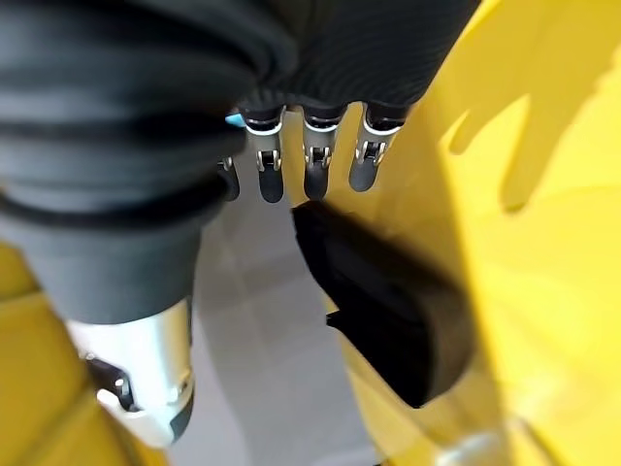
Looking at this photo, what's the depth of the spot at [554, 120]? 13.9 centimetres.
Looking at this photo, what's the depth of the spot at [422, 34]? 6.6 centimetres.
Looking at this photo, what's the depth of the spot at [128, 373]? 7.4 centimetres.
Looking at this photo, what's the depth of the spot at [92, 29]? 3.2 centimetres.
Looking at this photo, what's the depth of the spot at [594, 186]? 13.6 centimetres.
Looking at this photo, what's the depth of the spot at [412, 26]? 6.4 centimetres.
